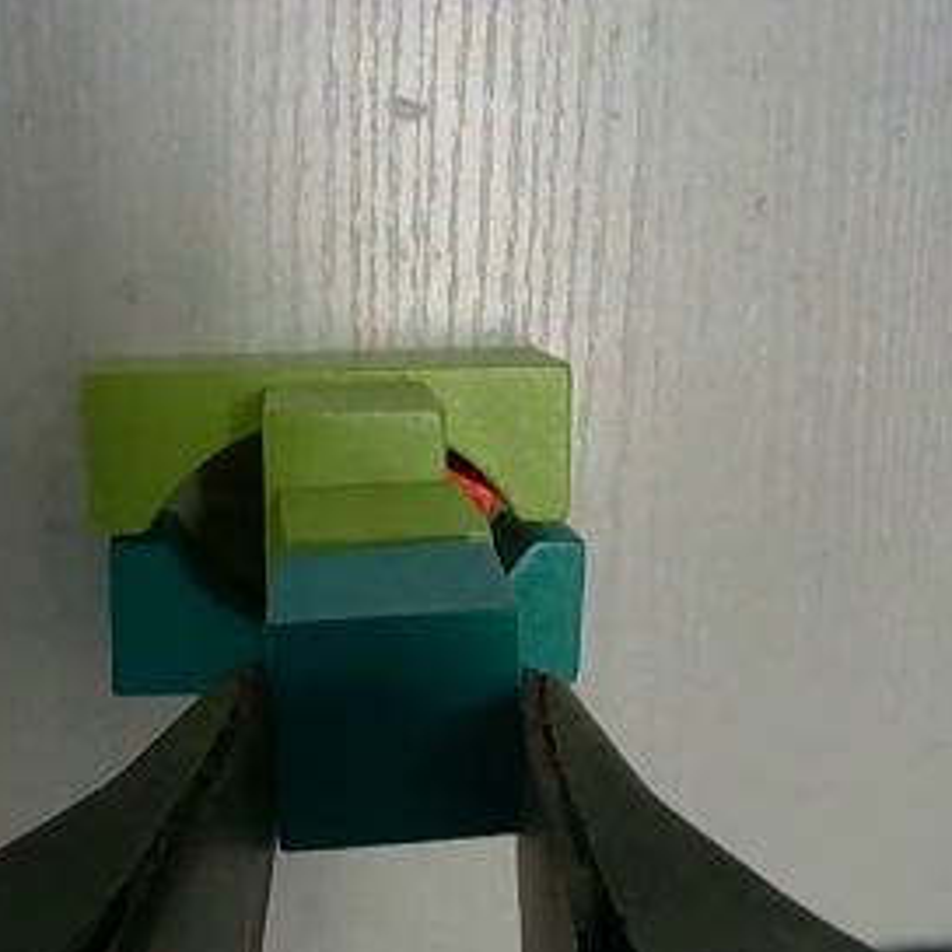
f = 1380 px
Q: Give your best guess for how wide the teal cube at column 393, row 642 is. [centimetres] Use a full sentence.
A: The span of the teal cube at column 393, row 642 from edge to edge is 2.5 cm.
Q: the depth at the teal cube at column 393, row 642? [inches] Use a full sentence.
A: The teal cube at column 393, row 642 lies at roughly 5.4 in from the camera.
